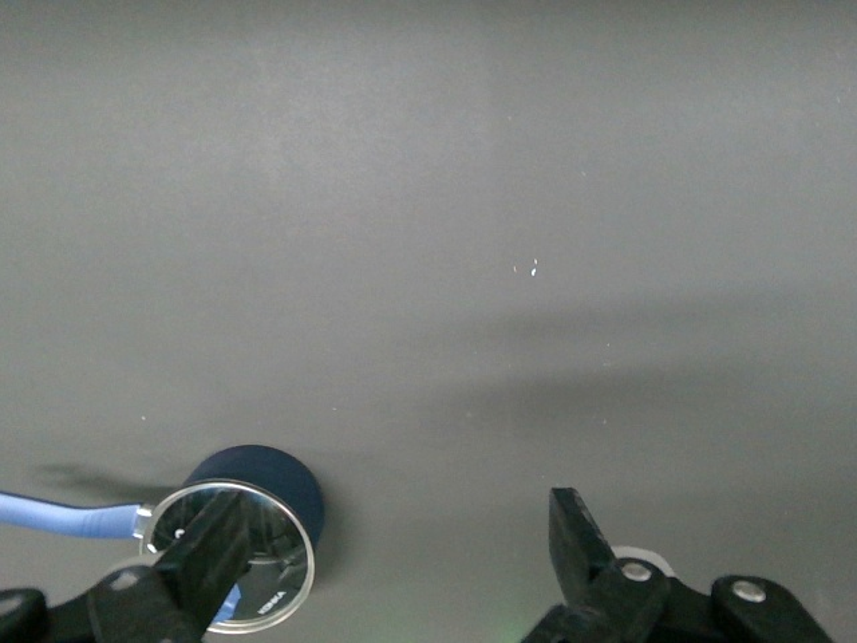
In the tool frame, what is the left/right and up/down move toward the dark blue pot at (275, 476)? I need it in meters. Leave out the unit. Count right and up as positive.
(-0.152, -0.122)
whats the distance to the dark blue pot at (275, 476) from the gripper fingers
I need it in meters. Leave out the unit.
0.406
